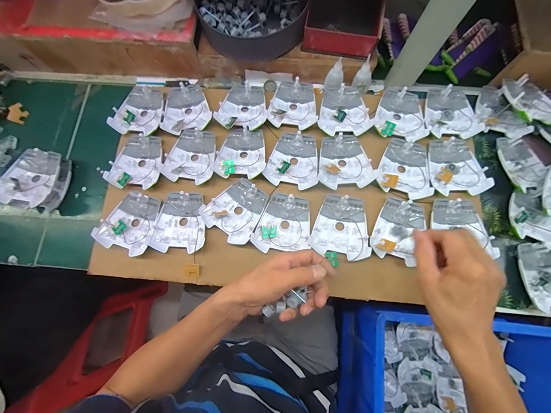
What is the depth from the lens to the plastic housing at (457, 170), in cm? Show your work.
Opposite edges: (430, 181), (494, 181)
Real span across the view ~ 11.7 cm
Span in pixels = 494 - 430 = 64 px
Focal length ~ 230 px
Distance from the camera = focal length * real span / span in pixels = 230 * 11.7 / 64 = 42.0 cm
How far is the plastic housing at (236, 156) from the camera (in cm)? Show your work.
Opposite edges: (213, 165), (265, 165)
Real span across the view ~ 10.0 cm
Span in pixels = 265 - 213 = 52 px
Distance from the camera = focal length * real span / span in pixels = 230 * 10.0 / 52 = 44.2 cm
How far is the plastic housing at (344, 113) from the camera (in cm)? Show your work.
Opposite edges: (317, 121), (372, 121)
Real span across the view ~ 11.0 cm
Span in pixels = 372 - 317 = 55 px
Distance from the camera = focal length * real span / span in pixels = 230 * 11.0 / 55 = 46.0 cm
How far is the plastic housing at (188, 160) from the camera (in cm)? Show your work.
Opposite edges: (196, 129), (196, 185)
Real span across the view ~ 10.8 cm
Span in pixels = 185 - 129 = 56 px
Distance from the camera = focal length * real span / span in pixels = 230 * 10.8 / 56 = 44.4 cm
